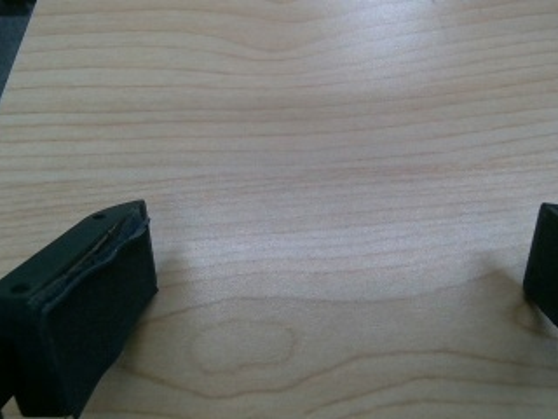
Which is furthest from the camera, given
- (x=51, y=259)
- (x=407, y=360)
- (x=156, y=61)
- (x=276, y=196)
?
(x=156, y=61)

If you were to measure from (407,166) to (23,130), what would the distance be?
0.391 feet

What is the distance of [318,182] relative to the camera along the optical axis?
0.357 feet

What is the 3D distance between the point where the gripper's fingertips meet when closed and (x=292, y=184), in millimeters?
16

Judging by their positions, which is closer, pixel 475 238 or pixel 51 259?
pixel 51 259

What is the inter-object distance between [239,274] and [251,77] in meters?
0.067

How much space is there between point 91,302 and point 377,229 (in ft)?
0.228

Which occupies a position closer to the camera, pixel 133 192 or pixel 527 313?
pixel 527 313

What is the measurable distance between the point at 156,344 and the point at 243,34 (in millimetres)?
105

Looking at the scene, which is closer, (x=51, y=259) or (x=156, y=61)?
(x=51, y=259)

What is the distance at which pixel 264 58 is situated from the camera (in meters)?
0.129

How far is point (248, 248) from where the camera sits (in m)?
0.102

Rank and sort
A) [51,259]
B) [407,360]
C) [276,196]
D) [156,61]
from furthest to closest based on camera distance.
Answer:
[156,61] → [276,196] → [407,360] → [51,259]

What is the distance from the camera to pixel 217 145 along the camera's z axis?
0.381ft

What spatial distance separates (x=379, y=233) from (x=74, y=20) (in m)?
0.134

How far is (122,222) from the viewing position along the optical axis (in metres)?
0.076

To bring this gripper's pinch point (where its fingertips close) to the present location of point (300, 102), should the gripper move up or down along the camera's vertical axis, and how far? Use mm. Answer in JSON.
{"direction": "up", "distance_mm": 36}

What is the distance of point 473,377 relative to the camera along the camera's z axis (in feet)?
0.277

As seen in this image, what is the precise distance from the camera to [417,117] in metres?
0.116

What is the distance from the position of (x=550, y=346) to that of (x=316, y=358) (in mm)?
56

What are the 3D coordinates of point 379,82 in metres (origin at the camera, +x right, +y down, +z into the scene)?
(0.033, -0.042, 0.122)

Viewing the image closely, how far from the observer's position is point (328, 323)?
0.092 metres

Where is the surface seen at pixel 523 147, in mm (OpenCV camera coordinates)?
(74, -19, 110)

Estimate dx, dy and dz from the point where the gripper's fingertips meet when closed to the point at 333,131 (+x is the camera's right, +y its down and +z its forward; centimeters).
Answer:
(0.1, -2.6, 0.5)

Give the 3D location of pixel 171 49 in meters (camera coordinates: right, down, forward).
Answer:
(-0.037, -0.056, 0.133)

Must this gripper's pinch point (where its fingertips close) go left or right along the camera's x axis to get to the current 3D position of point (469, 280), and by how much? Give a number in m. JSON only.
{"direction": "right", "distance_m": 0.033}

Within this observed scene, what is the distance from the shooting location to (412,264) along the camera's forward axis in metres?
0.097
